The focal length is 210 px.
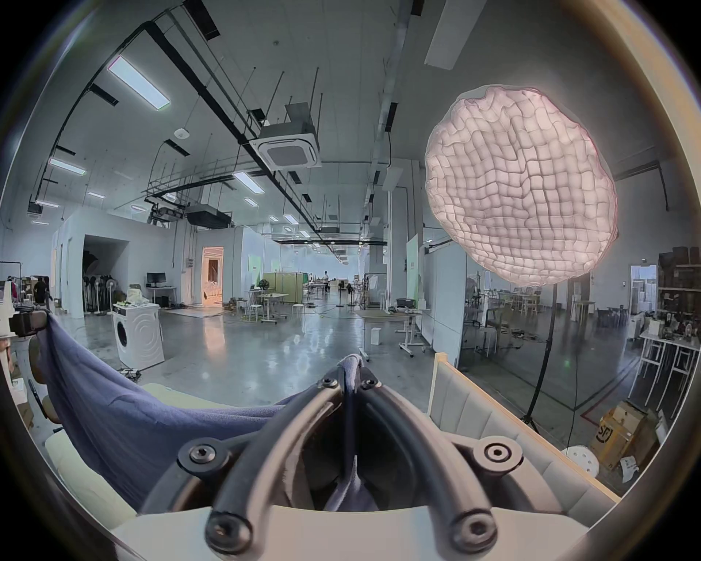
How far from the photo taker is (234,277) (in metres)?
6.21

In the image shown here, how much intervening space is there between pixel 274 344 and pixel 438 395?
11.578 ft

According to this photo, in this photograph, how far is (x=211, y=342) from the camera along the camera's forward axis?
3.39 meters

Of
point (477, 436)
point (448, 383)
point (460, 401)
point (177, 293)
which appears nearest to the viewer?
point (477, 436)

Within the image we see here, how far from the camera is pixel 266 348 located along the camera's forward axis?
3.44 m

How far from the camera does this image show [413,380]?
2.52 metres

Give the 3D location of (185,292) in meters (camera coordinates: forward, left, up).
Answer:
(5.804, 5.839, -0.395)

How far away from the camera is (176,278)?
5.67m

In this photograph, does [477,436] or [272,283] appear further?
[272,283]

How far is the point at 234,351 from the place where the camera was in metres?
3.12

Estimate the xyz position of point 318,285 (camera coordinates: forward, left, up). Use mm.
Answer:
(6584, 1019, -148)

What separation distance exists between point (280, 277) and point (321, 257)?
60.11 inches

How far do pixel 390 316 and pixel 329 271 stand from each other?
3.82 m

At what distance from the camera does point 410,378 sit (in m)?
2.59

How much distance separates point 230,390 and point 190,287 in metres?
5.88

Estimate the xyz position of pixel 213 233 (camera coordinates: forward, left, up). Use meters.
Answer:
(6.046, 4.732, 1.644)

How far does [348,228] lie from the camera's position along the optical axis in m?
6.81

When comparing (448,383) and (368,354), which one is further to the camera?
(368,354)

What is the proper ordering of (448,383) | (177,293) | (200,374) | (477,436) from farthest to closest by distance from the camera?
(177,293) > (200,374) > (448,383) > (477,436)

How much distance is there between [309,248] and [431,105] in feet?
17.89

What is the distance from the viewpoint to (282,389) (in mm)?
2214

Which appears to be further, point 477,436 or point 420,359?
point 420,359

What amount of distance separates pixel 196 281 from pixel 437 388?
7772 mm
